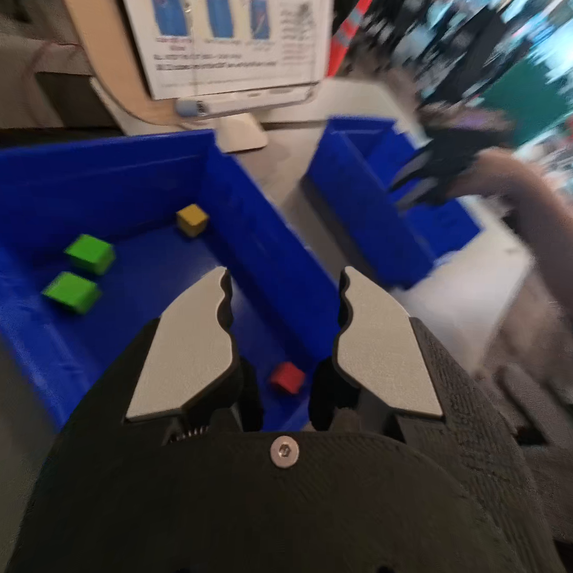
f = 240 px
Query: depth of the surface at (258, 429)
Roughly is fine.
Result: about 10 in
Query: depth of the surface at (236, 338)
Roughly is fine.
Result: about 11 in
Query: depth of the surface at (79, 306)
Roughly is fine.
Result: about 8 in
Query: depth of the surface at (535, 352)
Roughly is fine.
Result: about 74 in
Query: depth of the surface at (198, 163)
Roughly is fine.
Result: about 11 in
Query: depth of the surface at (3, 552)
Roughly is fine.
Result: about 6 in
